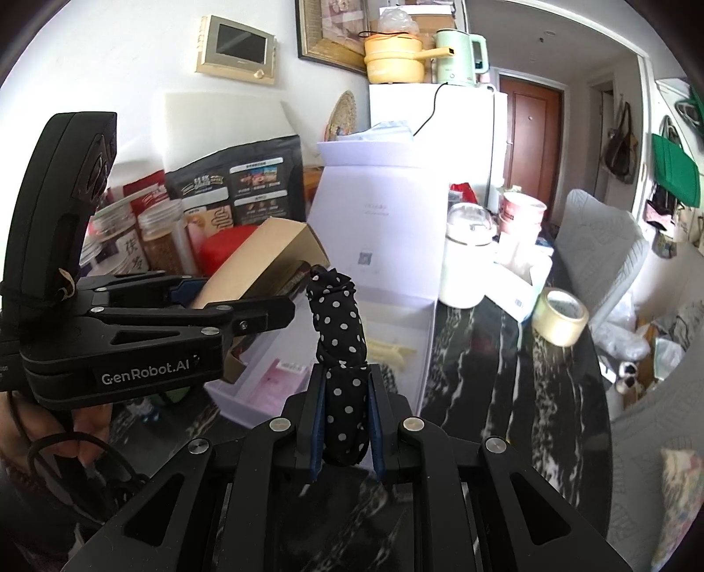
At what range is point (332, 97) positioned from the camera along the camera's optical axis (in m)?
0.737

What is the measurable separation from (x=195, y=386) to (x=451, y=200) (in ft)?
2.327

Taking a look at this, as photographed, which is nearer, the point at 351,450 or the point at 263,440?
the point at 263,440

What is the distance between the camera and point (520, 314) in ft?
1.275

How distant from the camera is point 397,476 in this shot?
0.062 m

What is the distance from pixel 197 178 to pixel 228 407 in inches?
13.73

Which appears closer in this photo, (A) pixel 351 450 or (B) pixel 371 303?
(A) pixel 351 450

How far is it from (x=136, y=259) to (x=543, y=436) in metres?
0.547

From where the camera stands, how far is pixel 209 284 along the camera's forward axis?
15.5cm

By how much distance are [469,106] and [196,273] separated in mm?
956

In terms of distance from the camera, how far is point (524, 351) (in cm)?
34.2

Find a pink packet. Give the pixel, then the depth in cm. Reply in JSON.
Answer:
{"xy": [275, 380], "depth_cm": 31.1}

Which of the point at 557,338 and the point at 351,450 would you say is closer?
the point at 351,450

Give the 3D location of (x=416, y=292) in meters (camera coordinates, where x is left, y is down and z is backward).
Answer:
(-0.097, -0.011, -0.366)

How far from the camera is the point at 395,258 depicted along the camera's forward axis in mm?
382

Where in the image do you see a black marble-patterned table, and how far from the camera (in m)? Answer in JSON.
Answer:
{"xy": [519, 374], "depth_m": 0.311}

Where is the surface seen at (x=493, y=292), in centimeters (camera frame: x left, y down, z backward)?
(-26.2, -1.5, -43.5)

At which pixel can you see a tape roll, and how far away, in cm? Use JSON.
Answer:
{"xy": [560, 317], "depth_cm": 32.7}

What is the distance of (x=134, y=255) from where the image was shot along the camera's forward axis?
0.854 ft

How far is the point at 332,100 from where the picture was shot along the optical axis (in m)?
0.741

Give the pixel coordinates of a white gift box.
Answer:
[243,394]
